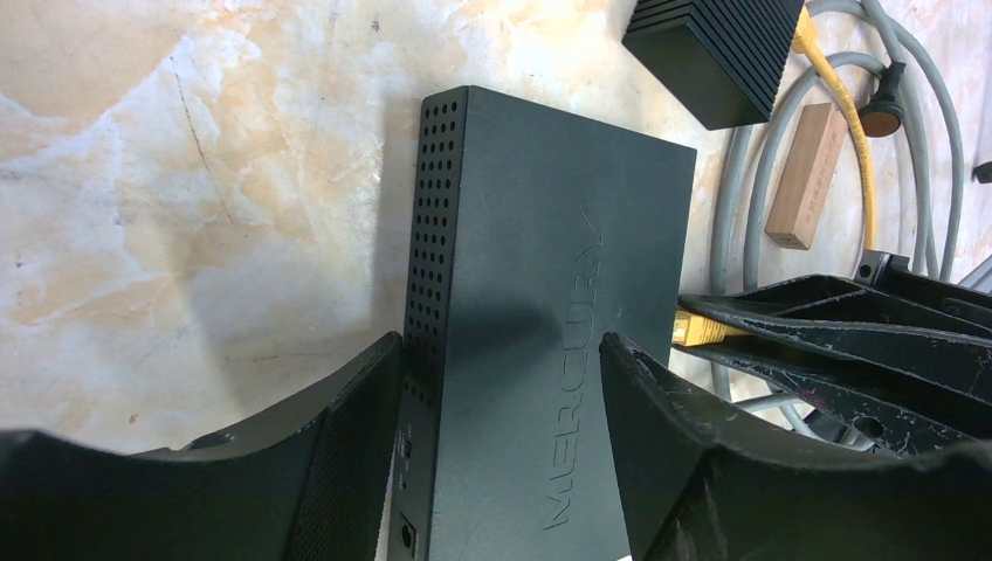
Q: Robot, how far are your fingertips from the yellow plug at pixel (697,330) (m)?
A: 0.106 meters away.
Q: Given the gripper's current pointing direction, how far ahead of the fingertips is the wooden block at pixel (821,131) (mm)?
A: 147 millimeters or so.
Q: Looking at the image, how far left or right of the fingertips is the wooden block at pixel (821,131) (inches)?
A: Roughly 6.5 inches to the right for the wooden block at pixel (821,131).
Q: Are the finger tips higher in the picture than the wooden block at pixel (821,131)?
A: No.
